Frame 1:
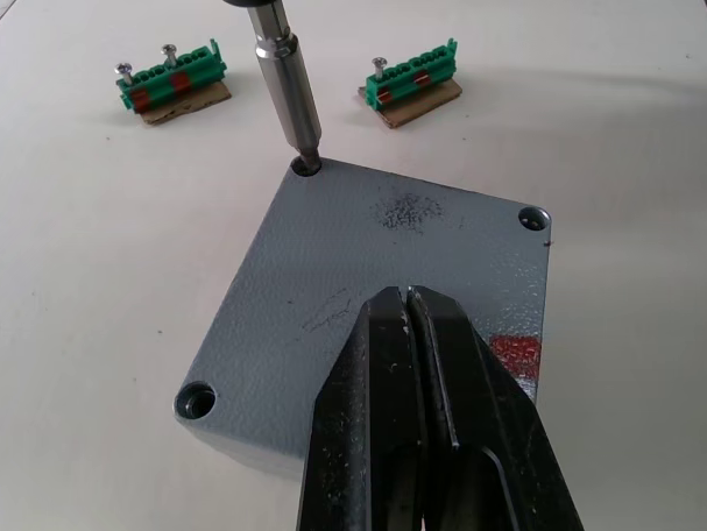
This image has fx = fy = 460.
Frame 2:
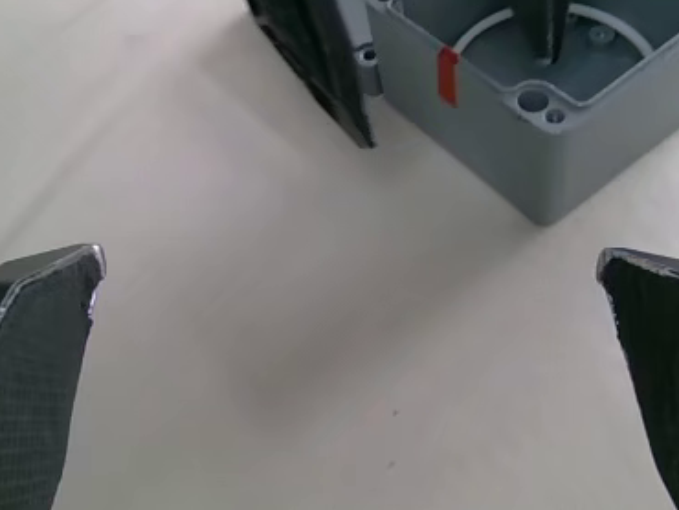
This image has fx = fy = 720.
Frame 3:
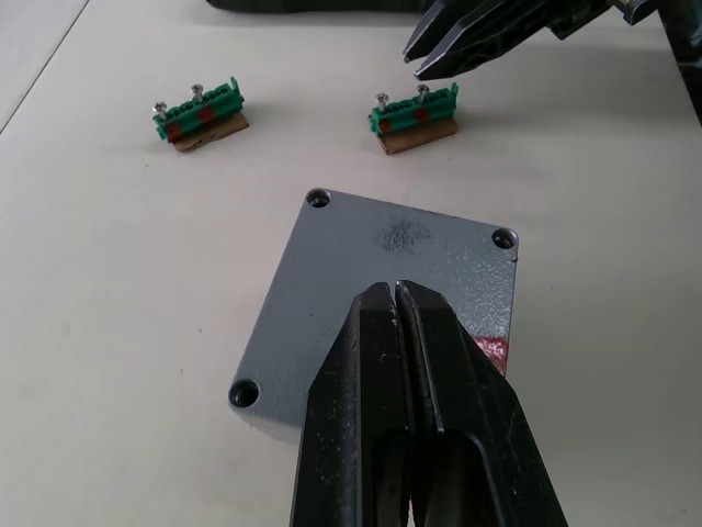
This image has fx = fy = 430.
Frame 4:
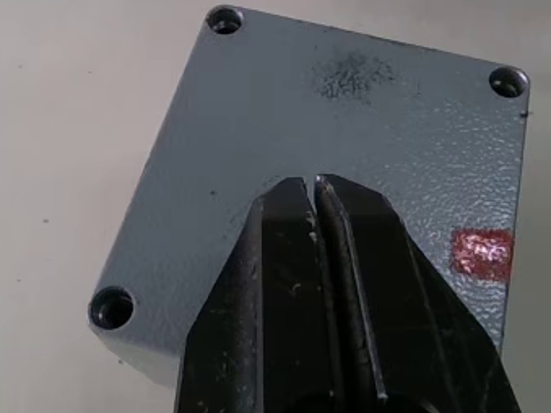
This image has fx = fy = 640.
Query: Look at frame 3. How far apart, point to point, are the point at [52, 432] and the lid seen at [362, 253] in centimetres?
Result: 13.9 centimeters
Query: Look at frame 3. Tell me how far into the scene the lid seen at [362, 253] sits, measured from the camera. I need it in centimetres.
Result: 13.4 centimeters
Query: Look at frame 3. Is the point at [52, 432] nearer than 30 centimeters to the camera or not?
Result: Yes
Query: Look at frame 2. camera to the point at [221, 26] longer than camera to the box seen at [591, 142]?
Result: Yes
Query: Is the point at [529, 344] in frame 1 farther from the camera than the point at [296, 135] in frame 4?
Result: No
